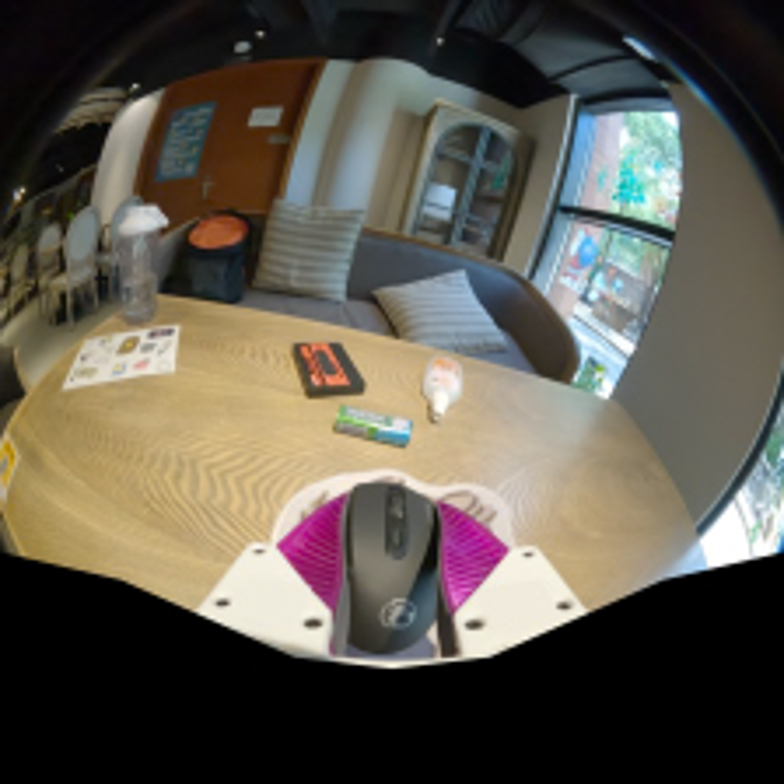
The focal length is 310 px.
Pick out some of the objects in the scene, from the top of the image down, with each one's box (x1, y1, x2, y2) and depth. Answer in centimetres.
1. wooden glass cabinet: [402, 98, 532, 259], 174.9 cm
2. striped pillow: [252, 200, 364, 301], 117.8 cm
3. black bag: [182, 210, 252, 304], 97.6 cm
4. gray sofa: [154, 217, 578, 382], 122.0 cm
5. striped pillow: [374, 270, 508, 354], 118.0 cm
6. black orange cassette tape: [294, 343, 364, 396], 41.0 cm
7. clear plastic bottle: [424, 357, 462, 424], 46.1 cm
8. green battery pack: [332, 406, 413, 448], 33.7 cm

